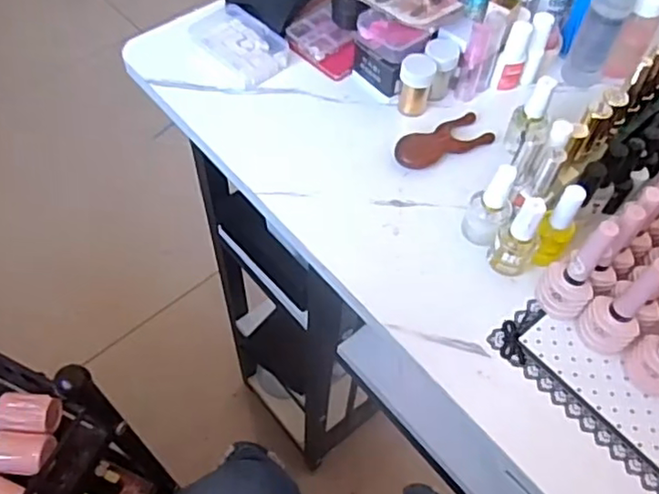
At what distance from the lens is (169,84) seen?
57.8 centimetres

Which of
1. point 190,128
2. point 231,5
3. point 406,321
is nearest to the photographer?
point 406,321

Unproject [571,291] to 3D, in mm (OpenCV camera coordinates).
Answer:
(170, 32, 434)

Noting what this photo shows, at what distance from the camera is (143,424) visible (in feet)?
3.84

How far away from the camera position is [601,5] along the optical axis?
544 mm

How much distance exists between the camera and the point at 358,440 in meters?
1.11

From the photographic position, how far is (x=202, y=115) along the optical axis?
0.57 metres

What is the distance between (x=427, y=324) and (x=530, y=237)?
0.315 feet

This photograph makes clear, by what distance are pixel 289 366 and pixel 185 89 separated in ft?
1.52

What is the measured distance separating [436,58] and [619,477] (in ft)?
1.18

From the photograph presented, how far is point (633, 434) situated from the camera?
415mm

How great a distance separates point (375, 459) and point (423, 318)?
71.6 cm

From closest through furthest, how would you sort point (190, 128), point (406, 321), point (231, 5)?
point (406, 321) → point (190, 128) → point (231, 5)

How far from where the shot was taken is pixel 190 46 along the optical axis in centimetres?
58.5

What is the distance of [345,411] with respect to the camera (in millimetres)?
1040

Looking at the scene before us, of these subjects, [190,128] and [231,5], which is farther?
[231,5]

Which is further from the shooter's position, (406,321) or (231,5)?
(231,5)

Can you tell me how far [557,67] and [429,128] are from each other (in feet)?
0.52

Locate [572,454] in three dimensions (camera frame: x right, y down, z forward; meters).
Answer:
(0.161, 0.138, 0.404)

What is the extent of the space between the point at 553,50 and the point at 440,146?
16.6cm

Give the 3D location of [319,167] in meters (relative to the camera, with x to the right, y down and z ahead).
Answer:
(-0.009, -0.071, 0.562)

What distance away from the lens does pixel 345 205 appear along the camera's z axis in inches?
20.25
